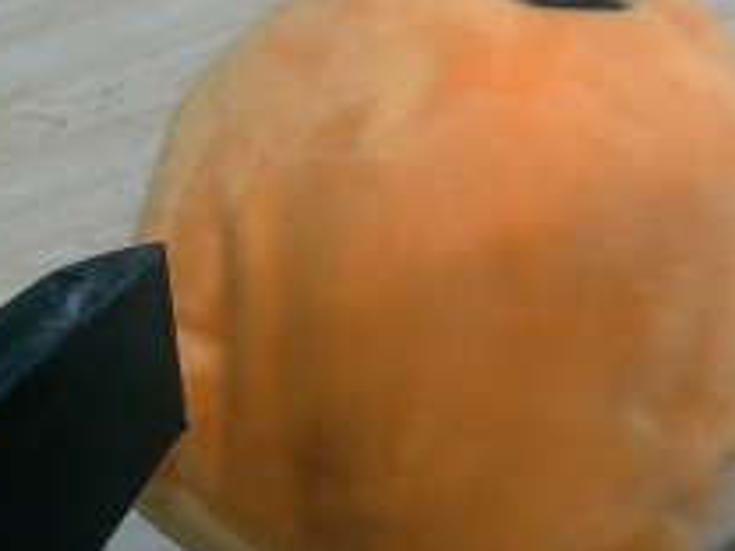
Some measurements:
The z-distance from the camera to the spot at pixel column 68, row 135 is 0.269 metres.
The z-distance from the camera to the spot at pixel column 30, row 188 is 0.261 metres.
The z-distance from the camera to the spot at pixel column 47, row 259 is 0.246 metres.
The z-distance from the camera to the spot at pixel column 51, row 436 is 0.070 metres.
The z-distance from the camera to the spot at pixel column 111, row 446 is 0.078 metres.
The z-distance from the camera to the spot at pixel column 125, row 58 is 0.283 metres.
